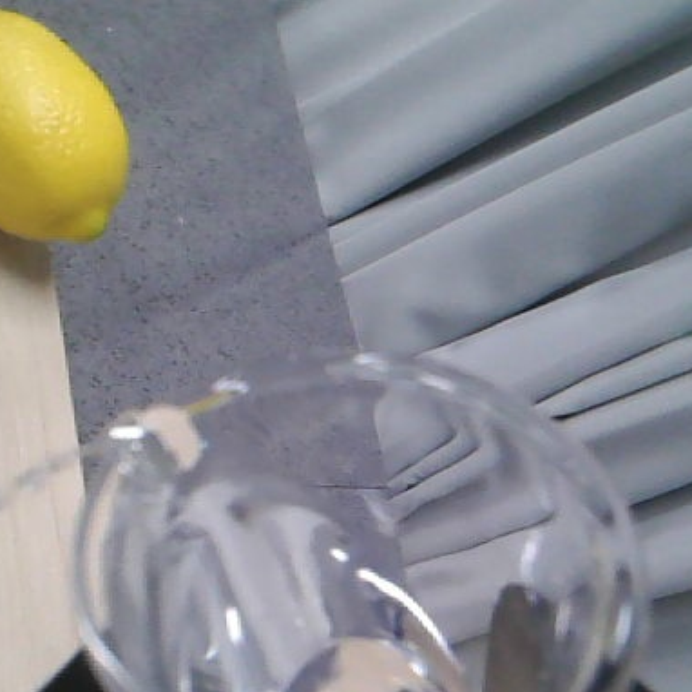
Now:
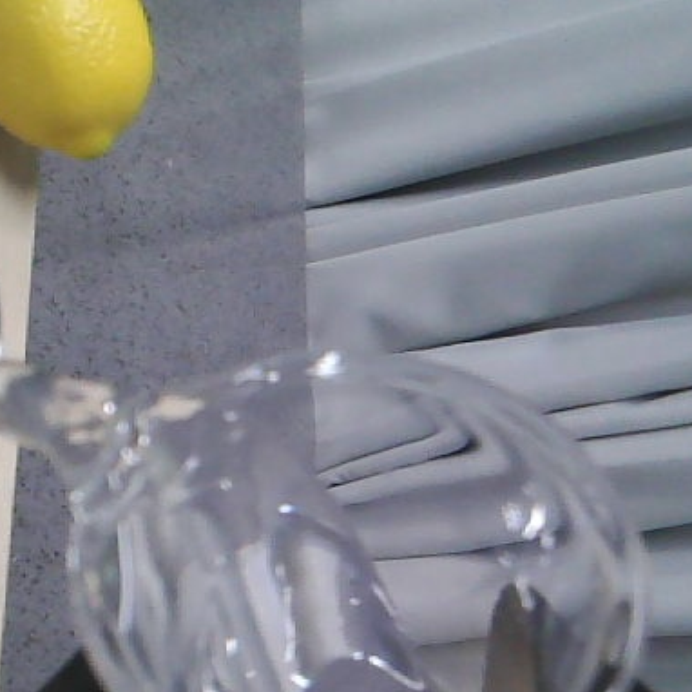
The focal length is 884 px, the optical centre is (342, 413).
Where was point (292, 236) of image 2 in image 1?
[320, 256]
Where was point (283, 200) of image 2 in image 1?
[302, 224]
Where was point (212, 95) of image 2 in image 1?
[208, 143]
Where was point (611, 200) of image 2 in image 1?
[626, 137]
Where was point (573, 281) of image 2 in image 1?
[608, 228]
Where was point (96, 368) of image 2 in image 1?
hidden
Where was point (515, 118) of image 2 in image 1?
[510, 83]
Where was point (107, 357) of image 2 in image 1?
hidden
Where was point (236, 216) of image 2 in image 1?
[259, 252]
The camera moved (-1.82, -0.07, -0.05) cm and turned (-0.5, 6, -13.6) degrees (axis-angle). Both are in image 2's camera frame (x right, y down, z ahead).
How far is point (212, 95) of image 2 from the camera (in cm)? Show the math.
In image 1: (208, 143)
Lens distortion: small
With the camera's turn undone = (208, 143) rotated by (0.5, -6, 13.6) degrees = (182, 94)
Disparity in x = 182 - 212 = -30 px
Pixels from centre = 182 - 342 = -160 px
Depth = (focal length × move right - pixels from centre × move ahead) / disparity = (884 × (-1.82) - (-160) × (-0.05)) / (-30) = (-1608.88 - 8) / (-30) = -1616.88 / (-30) = 53.9 cm
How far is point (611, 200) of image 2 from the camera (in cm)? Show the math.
In image 1: (626, 137)
Lens distortion: small
With the camera's turn undone = (626, 137) rotated by (0.5, -6, 13.6) degrees = (584, 199)
Disparity in x = 584 - 611 = -27 px
Pixels from centre = 584 - 342 = 242 px
Depth = (focal length × move right - pixels from centre × move ahead) / disparity = (884 × (-1.82) - 242 × (-0.05)) / (-27) = (-1608.88 - (-12.1)) / (-27) = -1596.78 / (-27) = 59.1 cm
